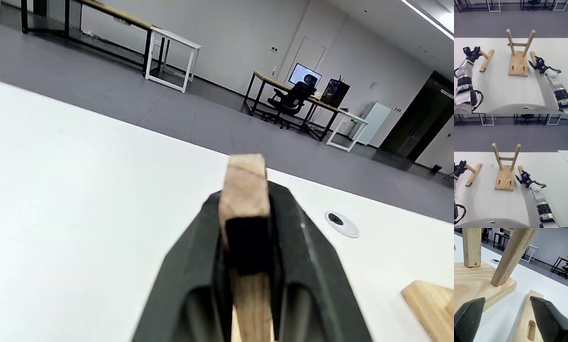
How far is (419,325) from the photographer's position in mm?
257

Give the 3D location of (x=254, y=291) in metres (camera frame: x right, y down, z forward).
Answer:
(0.006, 0.036, 0.071)

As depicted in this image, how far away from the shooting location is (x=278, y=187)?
3.14 inches

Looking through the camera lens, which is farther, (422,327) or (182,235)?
(422,327)

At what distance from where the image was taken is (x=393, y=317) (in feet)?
0.839

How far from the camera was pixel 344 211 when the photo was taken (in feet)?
1.422

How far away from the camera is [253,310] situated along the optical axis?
7.7 cm

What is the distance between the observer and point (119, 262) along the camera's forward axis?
19.0 cm

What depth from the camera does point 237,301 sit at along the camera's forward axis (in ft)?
0.242

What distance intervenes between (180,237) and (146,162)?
0.291 m

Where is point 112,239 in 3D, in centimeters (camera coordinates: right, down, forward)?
(-11.8, 5.5, 20.7)

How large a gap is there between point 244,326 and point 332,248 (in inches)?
1.92

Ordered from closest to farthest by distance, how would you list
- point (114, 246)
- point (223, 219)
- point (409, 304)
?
1. point (223, 219)
2. point (114, 246)
3. point (409, 304)

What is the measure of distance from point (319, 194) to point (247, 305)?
41.7cm

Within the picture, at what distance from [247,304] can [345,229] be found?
1.186 ft

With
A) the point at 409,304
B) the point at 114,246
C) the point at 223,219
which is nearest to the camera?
the point at 223,219

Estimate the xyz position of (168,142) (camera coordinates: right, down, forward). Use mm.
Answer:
(-123, -74, 396)

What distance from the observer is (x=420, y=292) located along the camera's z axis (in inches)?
10.60

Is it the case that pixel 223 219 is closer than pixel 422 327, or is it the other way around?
pixel 223 219

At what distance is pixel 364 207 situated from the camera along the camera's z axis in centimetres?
47.5

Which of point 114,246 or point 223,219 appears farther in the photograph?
point 114,246

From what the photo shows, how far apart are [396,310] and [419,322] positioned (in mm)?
29

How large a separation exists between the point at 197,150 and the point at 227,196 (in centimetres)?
35.6
